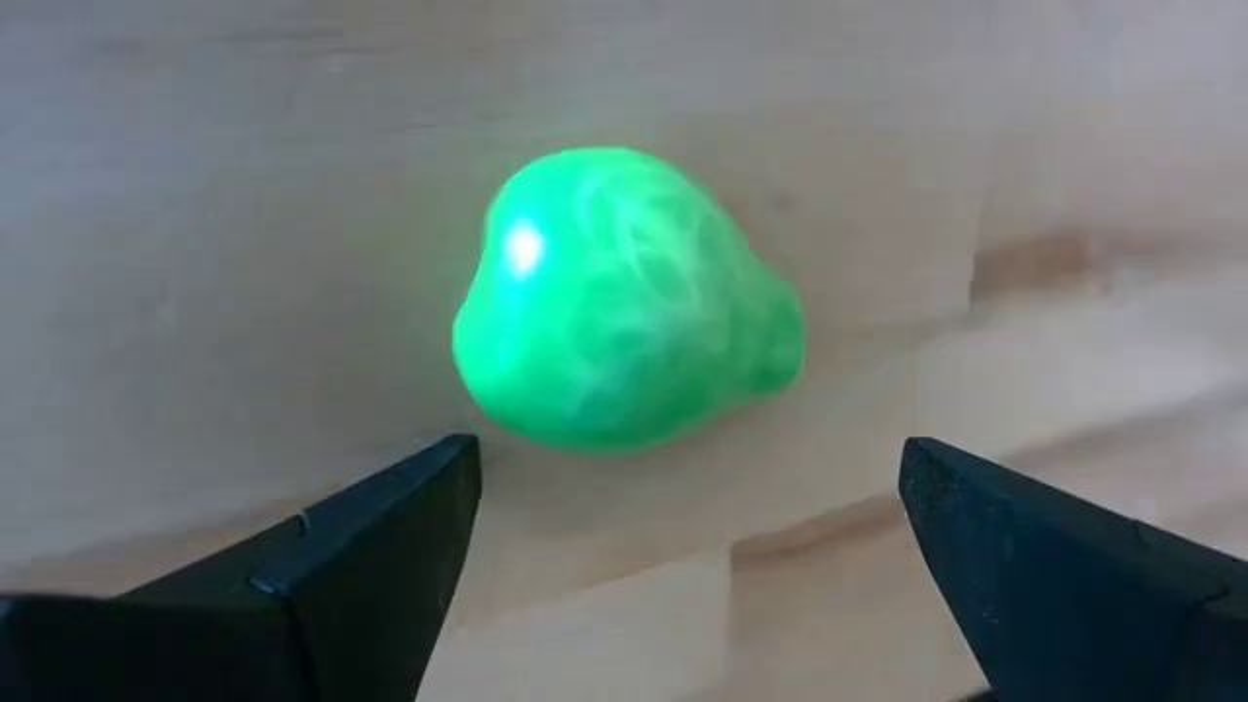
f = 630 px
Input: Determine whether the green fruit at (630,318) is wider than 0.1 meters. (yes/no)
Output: No.
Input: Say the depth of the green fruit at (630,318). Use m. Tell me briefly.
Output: Somewhere near 0.085 meters.
